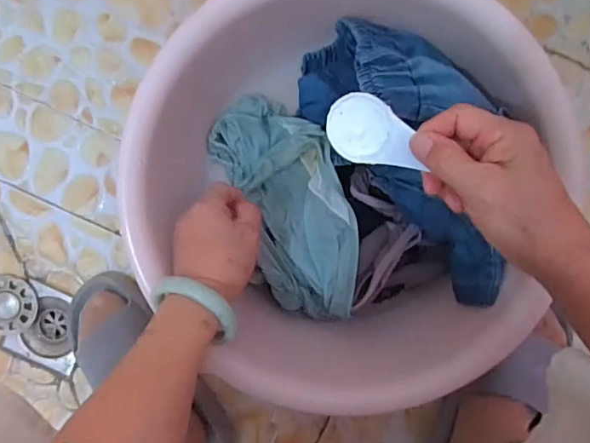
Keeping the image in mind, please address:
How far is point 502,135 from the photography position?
1.013 feet

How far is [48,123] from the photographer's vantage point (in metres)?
0.589

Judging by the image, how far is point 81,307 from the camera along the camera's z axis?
59.5cm

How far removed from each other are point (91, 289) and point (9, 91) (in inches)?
10.19

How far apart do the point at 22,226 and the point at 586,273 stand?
0.601 m

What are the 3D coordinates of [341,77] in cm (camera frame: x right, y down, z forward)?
(4.6, -14.0, 47.6)

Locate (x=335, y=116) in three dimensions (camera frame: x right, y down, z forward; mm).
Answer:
(30, -77, 357)

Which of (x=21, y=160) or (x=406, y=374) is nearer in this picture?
(x=406, y=374)

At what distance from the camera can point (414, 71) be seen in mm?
418

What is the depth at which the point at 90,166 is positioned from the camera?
23.35 inches

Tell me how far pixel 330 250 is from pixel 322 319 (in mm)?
89

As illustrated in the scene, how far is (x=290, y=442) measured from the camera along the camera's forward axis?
617mm

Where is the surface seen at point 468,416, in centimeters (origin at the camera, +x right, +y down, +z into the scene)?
(18.7, 20.9, 54.0)

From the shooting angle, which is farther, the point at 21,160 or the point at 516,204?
the point at 21,160

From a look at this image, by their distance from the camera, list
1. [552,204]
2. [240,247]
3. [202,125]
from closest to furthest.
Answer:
[552,204] → [240,247] → [202,125]

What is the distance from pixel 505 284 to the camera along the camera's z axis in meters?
0.458

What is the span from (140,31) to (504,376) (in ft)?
1.813

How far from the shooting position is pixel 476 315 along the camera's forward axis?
1.555 feet

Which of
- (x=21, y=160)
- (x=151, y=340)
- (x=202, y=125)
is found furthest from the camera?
(x=21, y=160)

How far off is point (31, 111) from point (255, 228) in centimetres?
35.4

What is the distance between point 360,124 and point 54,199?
420 millimetres

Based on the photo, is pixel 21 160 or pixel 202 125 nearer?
pixel 202 125

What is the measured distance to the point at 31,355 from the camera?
63.1 cm
